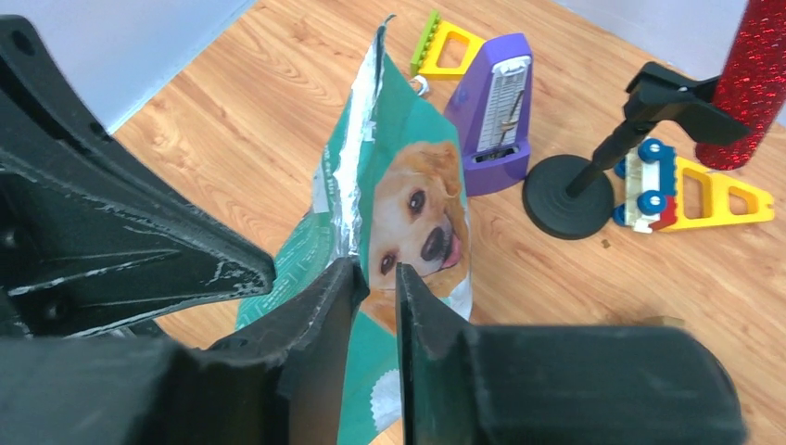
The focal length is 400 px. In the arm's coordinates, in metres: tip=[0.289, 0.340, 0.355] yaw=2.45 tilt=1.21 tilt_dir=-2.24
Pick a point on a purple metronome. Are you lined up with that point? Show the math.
Purple metronome: at (487, 111)
Going straight down, the gripper lands at: (373, 268)
Offset right in the picture ≈ 0.088 m
Offset up in the picture ≈ 0.198 m
Picture right, in the arm's axes = (cos(yaw), sin(yaw)) = (cos(2.45), sin(2.45)) = (-0.770, 0.638)
Picture up, in the arm's axes = (-sin(yaw), cos(yaw)) = (-0.638, -0.770)
Move = offset right × picture right + offset up × picture up = 0.088 × (-0.770, 0.638) + 0.198 × (-0.638, -0.770) = (-0.194, -0.096) m
Goal = tip + move = (0.289, 0.340) + (-0.194, -0.096) = (0.095, 0.244) m
Distance to move = √((-0.194)² + (-0.096)²) = 0.216 m
Lined up (within 0.02 m)? 0.216 ≥ 0.02, so no
